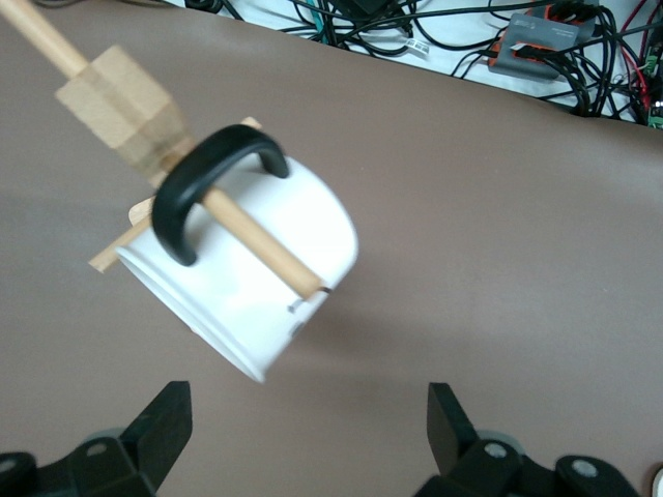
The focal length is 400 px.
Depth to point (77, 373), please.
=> 42.1 centimeters or so.
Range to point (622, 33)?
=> Close to 53.4 centimeters.
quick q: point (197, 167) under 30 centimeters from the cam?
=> Yes
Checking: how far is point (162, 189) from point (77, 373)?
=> It's about 38.2 centimeters.
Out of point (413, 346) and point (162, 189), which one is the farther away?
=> Point (413, 346) is more distant.
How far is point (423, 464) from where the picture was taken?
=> Approximately 46.5 centimeters.
